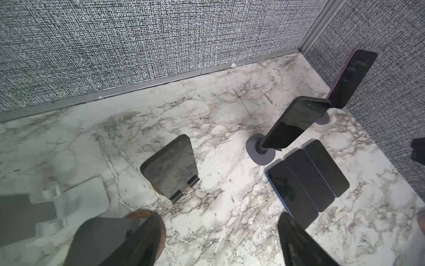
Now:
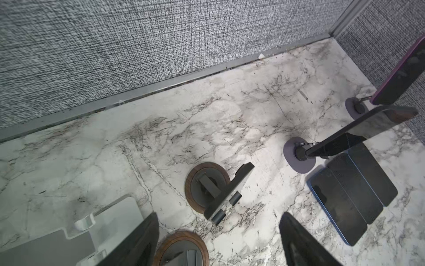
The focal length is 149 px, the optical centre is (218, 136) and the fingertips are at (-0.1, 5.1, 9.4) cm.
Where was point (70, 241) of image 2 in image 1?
[34, 206]
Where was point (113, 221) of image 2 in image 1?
[78, 198]
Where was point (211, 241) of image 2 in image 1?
[169, 220]
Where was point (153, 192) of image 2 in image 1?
[120, 175]
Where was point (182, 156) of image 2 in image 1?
[150, 145]
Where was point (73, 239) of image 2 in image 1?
[37, 204]
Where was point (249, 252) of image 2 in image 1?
[205, 232]
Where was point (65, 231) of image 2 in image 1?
[30, 196]
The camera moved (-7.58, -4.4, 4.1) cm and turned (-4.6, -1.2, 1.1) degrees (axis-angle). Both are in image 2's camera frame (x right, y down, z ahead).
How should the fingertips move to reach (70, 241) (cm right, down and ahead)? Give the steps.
In image 1: (34, 206)
Lens distortion: small
With the camera's turn undone = (34, 206) rotated by (4.6, 1.2, -1.1) degrees = (49, 194)
Shift in y = 194 - 241 = -47 px
Pixels from centre = 194 - 136 = 58 px
Depth = (focal length × move down - pixels from centre × move ahead) / shift = (149 × (-4.4) - 58 × 4.1) / (-47) = (-655.6 - 237.8) / (-47) = -893.4 / (-47) = 19.0 cm
Right of the camera ≈ -19.0 cm
Down from the camera ≈ 12.5 cm
From the fingertips = (right, down, depth) - fingertips = (-19.0, 12.5, 19.0) - (-0.1, 5.1, 9.4) = (-18.9, 7.4, 9.6) cm
Is that point where the fingertips would close? no
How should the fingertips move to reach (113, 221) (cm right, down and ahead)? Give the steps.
In image 1: (78, 198)
Lens distortion: small
With the camera's turn undone = (78, 198) rotated by (4.6, 1.2, -1.1) degrees = (89, 186)
Shift in y = 186 - 221 = -35 px
Pixels from centre = 186 - 136 = 50 px
Depth = (focal length × move down - pixels from centre × move ahead) / shift = (149 × (-4.4) - 50 × 4.1) / (-35) = (-655.6 - 205) / (-35) = -860.6 / (-35) = 24.6 cm
Right of the camera ≈ -17.6 cm
Down from the camera ≈ 13.3 cm
From the fingertips = (right, down, depth) - fingertips = (-17.6, 13.3, 24.6) - (-0.1, 5.1, 9.4) = (-17.5, 8.2, 15.2) cm
Is that point where the fingertips would close? no
